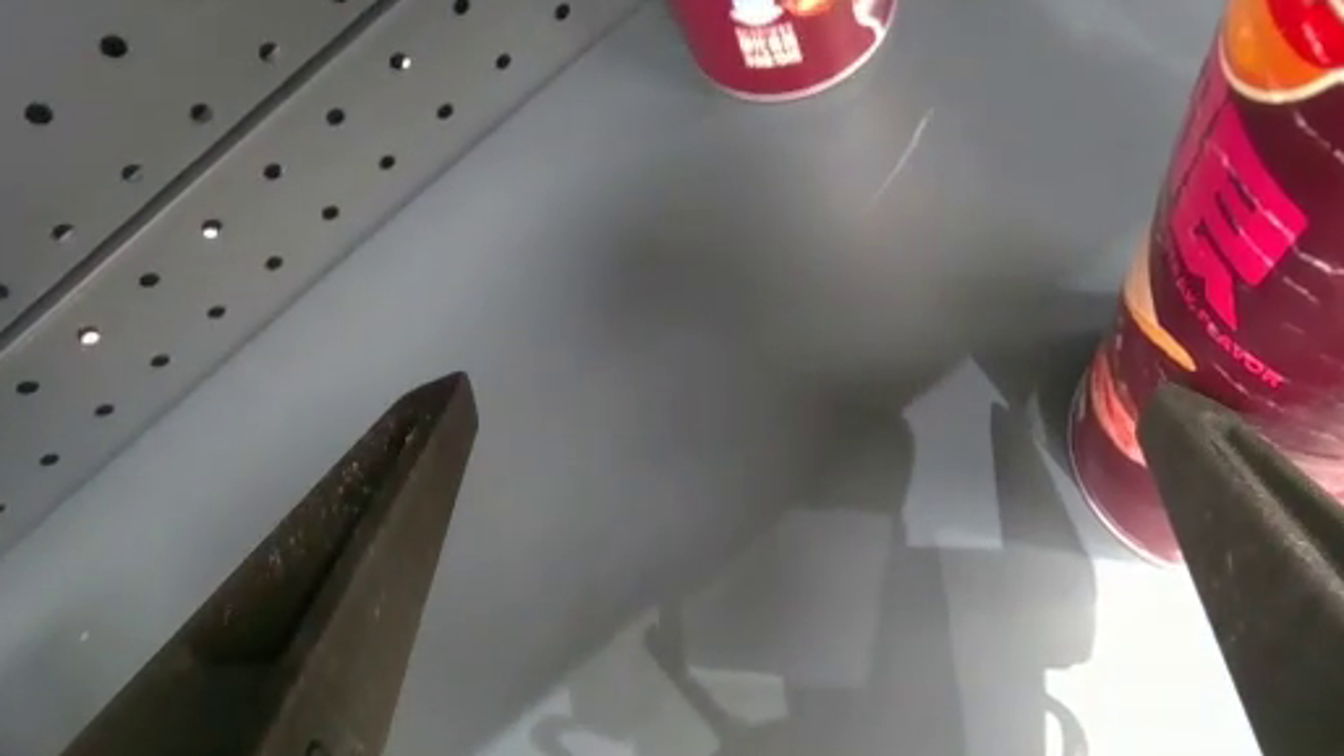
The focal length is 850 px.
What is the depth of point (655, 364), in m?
0.242
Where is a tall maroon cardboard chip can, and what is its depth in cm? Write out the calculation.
Location: (783, 30)
Edges: (686, 37), (882, 37)
Span in pixels = 882 − 686 = 196 px
Actual span ≈ 5.7 cm
Distance = focal length × actual span ÷ span in pixels = 850 × 5.7 ÷ 196 = 24.7 cm
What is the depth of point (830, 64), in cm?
24.5
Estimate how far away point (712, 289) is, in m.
0.244
